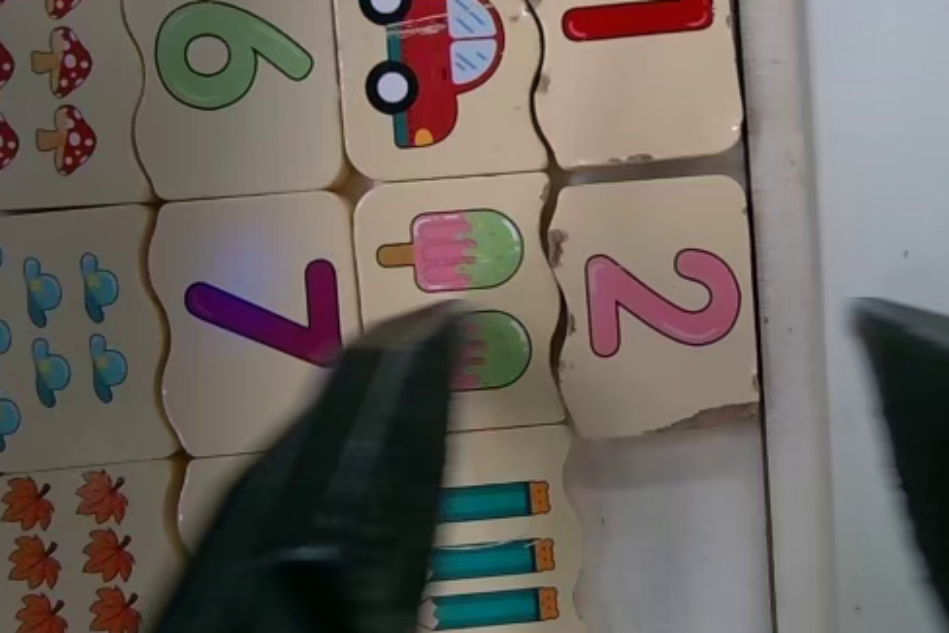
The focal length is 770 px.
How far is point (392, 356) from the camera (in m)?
0.090
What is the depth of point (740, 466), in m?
0.114
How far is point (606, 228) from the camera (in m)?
0.109
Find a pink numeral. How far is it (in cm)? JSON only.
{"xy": [614, 290], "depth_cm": 11.0}
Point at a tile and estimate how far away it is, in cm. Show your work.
Location: (437, 28)
Opposite edges: (340, 55), (540, 41)
Span in pixels = sqrt((540 - 340)^2 + (55 - 41)^2) = 200 px
Physical span: about 2.8 cm
Depth = focal length * physical span / span in pixels = 770 * 2.8 / 200 = 10.8 cm
